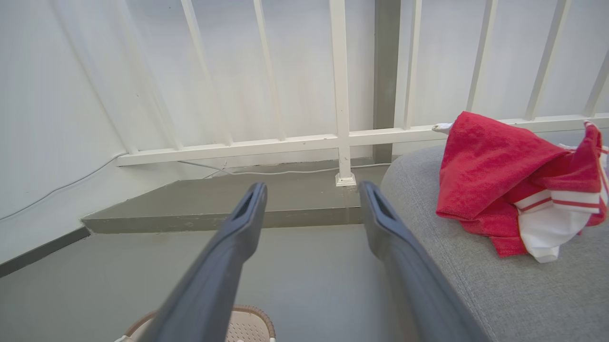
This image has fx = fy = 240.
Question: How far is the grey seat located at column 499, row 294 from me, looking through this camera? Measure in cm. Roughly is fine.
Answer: roughly 22cm

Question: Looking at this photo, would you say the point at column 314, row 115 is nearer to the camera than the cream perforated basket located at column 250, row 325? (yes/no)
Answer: no

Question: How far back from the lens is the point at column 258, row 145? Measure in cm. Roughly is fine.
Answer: roughly 81cm

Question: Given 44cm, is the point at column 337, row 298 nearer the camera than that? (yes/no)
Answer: no

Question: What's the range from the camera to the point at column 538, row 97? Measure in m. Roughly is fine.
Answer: roughly 0.66m

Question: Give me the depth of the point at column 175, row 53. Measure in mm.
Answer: roughly 915mm

